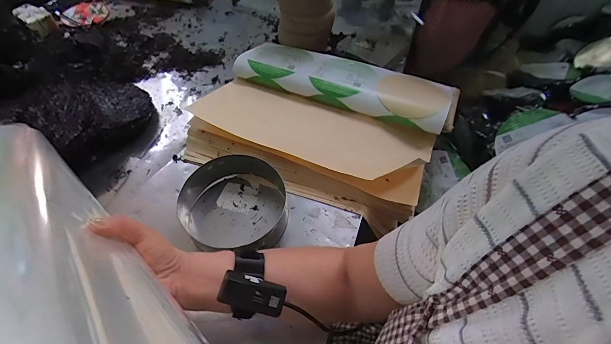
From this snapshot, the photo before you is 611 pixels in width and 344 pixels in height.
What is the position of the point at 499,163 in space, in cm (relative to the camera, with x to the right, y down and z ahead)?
(13.7, -0.6, 23.2)

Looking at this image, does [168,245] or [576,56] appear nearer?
[168,245]

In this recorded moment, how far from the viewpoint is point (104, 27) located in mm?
961

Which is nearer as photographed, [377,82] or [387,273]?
[387,273]

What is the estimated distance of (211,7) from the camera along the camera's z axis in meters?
1.070

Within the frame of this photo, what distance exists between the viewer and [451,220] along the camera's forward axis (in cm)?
24.8

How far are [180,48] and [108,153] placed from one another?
0.404 metres

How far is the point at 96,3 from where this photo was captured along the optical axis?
1058 millimetres

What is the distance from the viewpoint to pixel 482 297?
0.212 metres

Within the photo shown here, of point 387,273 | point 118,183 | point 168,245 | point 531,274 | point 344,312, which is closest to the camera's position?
point 531,274

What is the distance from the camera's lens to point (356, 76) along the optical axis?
74.0cm

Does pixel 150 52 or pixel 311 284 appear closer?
pixel 311 284

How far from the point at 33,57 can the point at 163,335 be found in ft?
2.780

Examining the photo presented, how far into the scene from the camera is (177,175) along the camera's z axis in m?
0.656

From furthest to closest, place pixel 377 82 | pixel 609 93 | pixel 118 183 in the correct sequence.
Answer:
pixel 609 93 → pixel 377 82 → pixel 118 183

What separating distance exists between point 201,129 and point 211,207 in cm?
17.2

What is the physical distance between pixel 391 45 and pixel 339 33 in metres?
0.181

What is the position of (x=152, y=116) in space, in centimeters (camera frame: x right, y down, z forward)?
(-35.0, -12.7, 75.2)

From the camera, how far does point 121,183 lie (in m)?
0.645

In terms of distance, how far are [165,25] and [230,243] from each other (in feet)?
2.518

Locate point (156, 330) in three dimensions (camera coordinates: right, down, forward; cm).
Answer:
(-12.3, 13.1, 27.1)

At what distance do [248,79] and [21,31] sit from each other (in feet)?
1.800

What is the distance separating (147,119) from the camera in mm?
719
